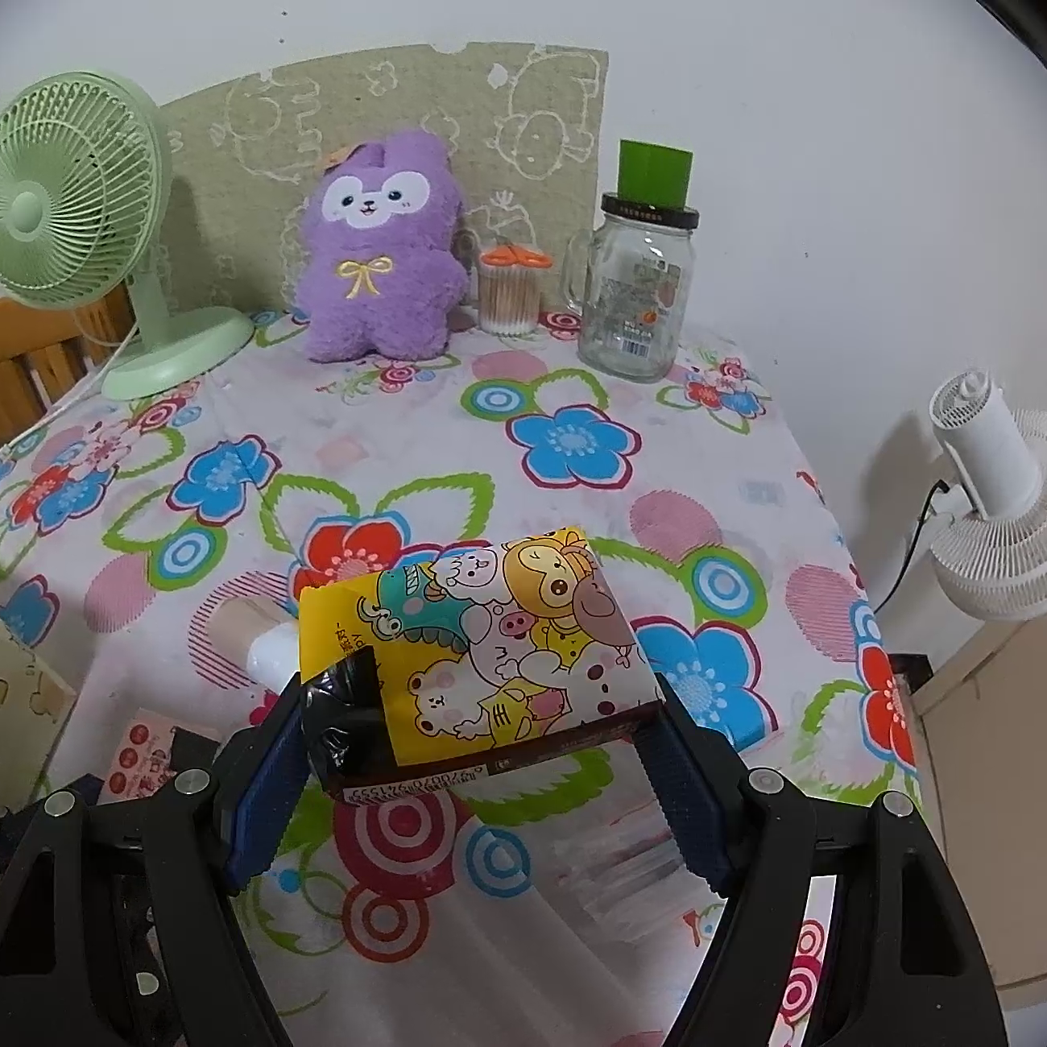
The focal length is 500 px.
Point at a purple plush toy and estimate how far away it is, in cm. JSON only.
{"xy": [382, 281], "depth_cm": 33.1}
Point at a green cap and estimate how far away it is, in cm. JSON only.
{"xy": [650, 172], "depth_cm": 24.7}
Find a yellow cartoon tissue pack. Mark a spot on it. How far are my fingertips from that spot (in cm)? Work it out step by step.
Where the fingertips would meet: pixel (482, 688), depth ≈ 12.9 cm
Yellow cartoon tissue pack: pixel (475, 663), depth ≈ 10.0 cm
Ahead = object depth − fingertip depth = 10.0 − 12.9 = -2.9 cm
Right of the fingertips ≈ -0.2 cm
Down from the fingertips ≈ -1.4 cm
Total distance = √(ahead² + right² + down²) = √((-2.9)² + (-0.2)² + (-1.4)²) = 3.2 cm
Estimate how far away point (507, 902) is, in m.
0.135
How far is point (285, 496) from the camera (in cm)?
26.6
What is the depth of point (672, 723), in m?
0.090
